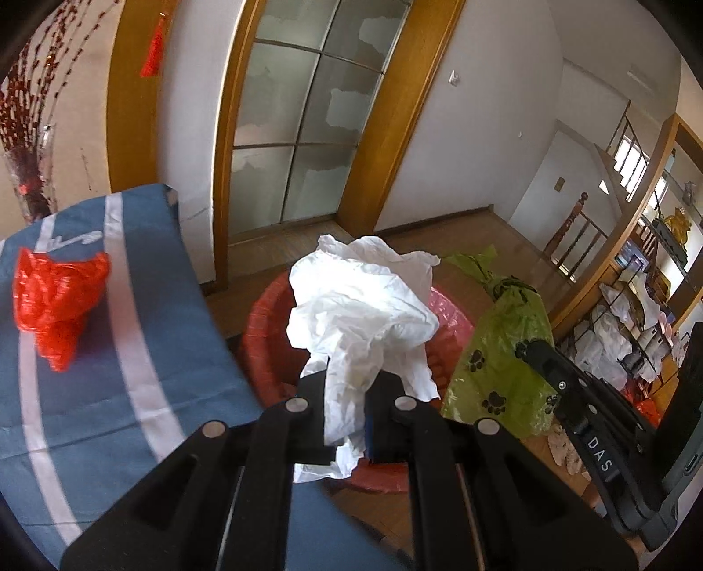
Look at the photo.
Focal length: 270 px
What's the spatial distance between the crumpled white paper @ (x=360, y=303) and the blue striped cloth @ (x=132, y=395)? Roughly is fine.
19 cm.
What's the spatial distance between the red basket @ (x=264, y=351) and the point at (x=339, y=157)? Roughly is fine.
152 cm.
What's the spatial distance between the point at (x=126, y=300) and the point at (x=427, y=420)? Roughly is fine.
27 cm.
What's the spatial distance between the point at (x=392, y=102) and the point at (x=305, y=139)? Roughly is fine.
52 cm.
What's the spatial distance between the point at (x=156, y=265) and the point at (x=486, y=95)? Roughly is fine.
221 cm.
In this picture, how far from the camera is the blue striped cloth @ (x=132, y=395)? Roughly is fine.
14 cm.
How far is the red basket @ (x=264, y=351) from where the picture was taken? Roughly is fine.
22 cm.
